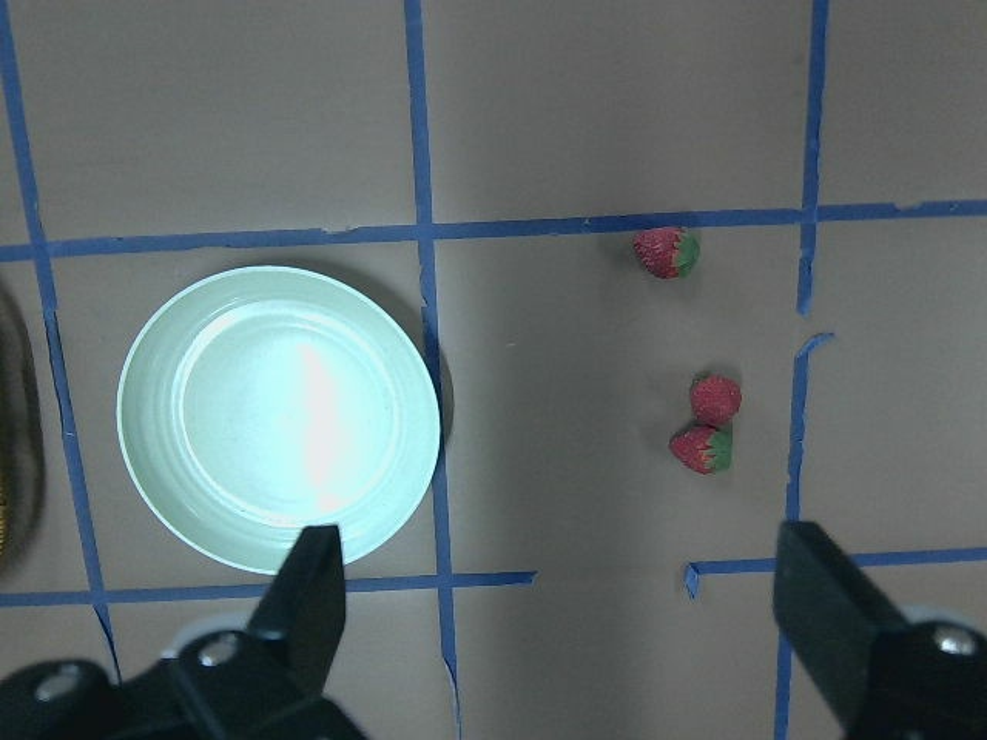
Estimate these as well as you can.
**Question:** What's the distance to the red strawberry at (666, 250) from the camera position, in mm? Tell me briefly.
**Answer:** Roughly 419 mm from the viewpoint.

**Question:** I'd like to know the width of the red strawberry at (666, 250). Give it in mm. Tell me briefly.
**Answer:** Somewhere near 37 mm.

